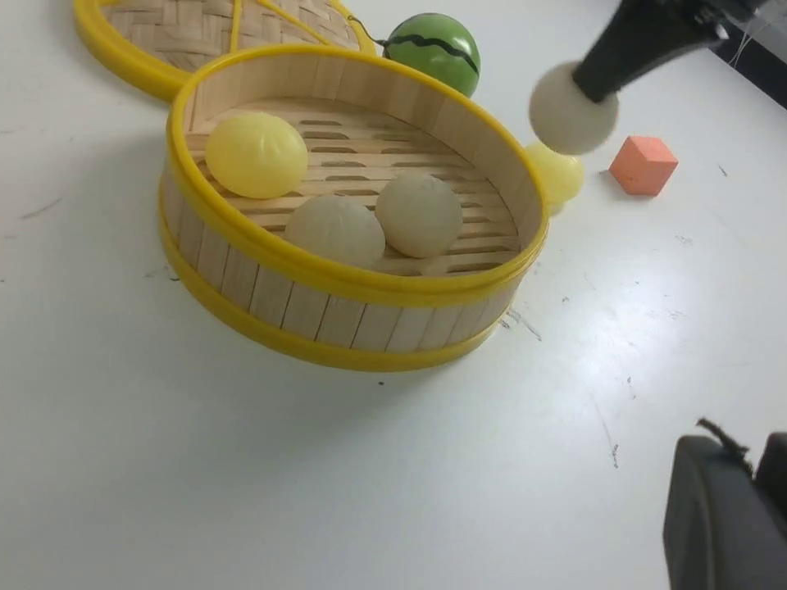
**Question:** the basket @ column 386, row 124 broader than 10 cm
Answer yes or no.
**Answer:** yes

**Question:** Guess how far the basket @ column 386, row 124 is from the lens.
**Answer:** 52.0 cm

